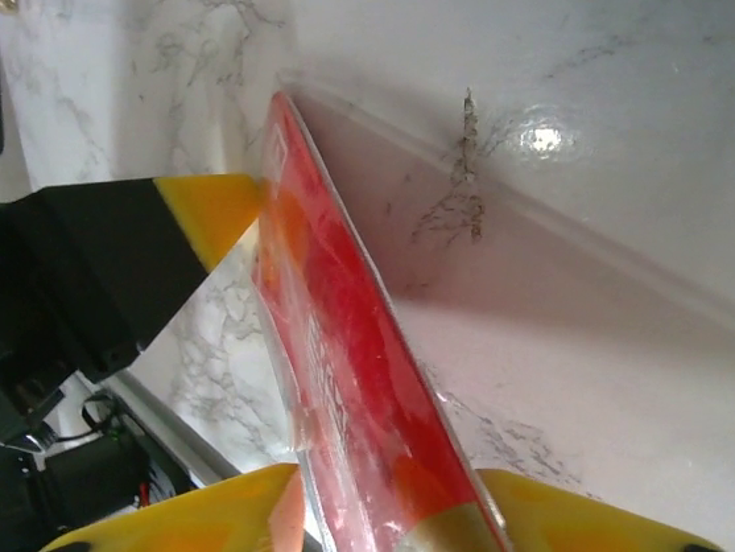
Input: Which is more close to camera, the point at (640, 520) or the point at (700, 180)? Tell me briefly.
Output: The nearer one is the point at (640, 520).
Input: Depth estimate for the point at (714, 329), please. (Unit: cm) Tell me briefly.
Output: 9.0 centimeters, roughly.
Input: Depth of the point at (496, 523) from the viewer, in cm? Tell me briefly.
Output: 6.7 centimeters from the camera.
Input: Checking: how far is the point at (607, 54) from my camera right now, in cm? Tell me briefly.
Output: Maybe 9.6 centimeters.
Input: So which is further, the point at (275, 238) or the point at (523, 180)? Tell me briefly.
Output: The farther one is the point at (275, 238).
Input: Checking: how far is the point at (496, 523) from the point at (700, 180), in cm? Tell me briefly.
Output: My estimate is 6.7 centimeters.
